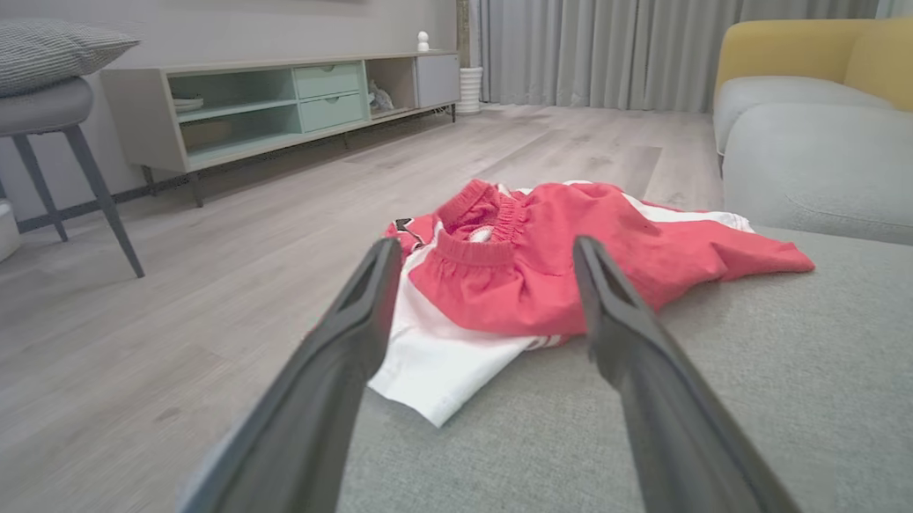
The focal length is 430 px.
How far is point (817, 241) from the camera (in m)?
0.418
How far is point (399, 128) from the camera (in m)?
3.007
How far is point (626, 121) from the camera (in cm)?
309.9
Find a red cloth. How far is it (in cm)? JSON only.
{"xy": [498, 283], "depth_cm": 29.7}
